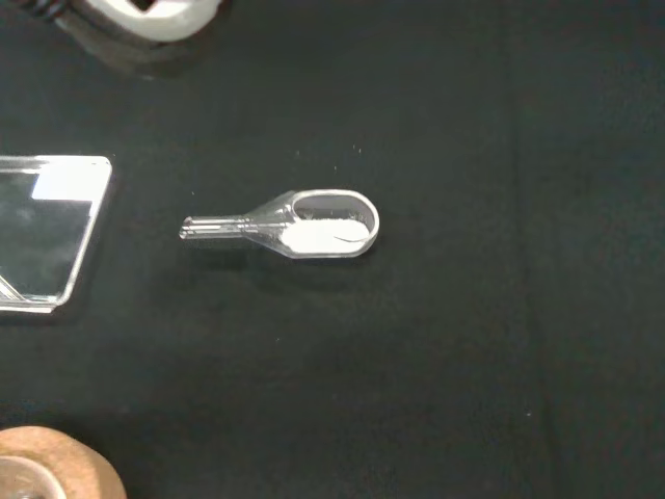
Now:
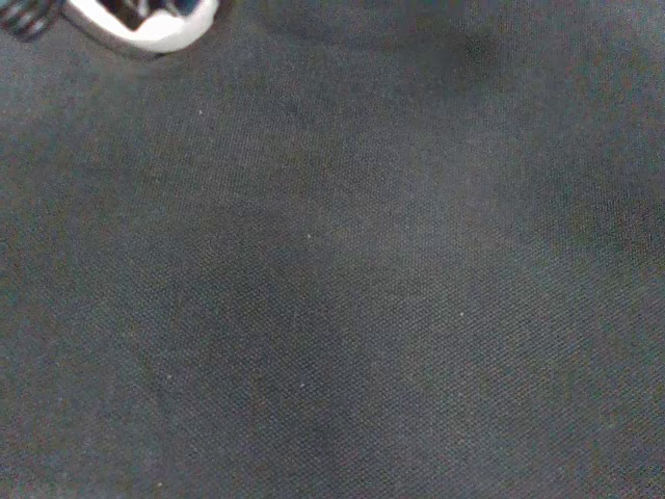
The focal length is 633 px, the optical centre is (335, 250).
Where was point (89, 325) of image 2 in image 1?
[240, 452]
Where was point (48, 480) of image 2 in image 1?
out of view
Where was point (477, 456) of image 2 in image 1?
out of view
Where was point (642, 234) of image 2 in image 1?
[510, 376]
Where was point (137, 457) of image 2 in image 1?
out of view
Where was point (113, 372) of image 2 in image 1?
[252, 473]
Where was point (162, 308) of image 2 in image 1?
[271, 440]
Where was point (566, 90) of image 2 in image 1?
[468, 299]
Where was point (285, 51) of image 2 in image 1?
[319, 298]
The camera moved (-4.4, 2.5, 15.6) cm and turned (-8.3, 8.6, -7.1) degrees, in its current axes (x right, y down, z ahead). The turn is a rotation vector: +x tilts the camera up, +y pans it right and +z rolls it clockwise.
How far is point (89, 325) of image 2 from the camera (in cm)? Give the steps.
In image 1: (240, 452)
Lens distortion: small
With the camera's turn undone = (240, 452) rotated by (8.3, -8.6, 7.1) degrees = (126, 341)
Parallax in x = 126 − 89 = 37 px
Pixels from centre = 126 − 335 = -209 px
Depth = (focal length × move right − pixels from centre × move ahead) ÷ parallax = (633 × (-4.4) − (-209) × 15.6) ÷ 37 = (-2785.2 − (-3260.4)) ÷ 37 = 475.2 ÷ 37 = 12.8 cm
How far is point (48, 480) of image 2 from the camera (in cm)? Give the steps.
In image 1: out of view, so can't triangulate
Estimated depth ≈ 12.2 cm
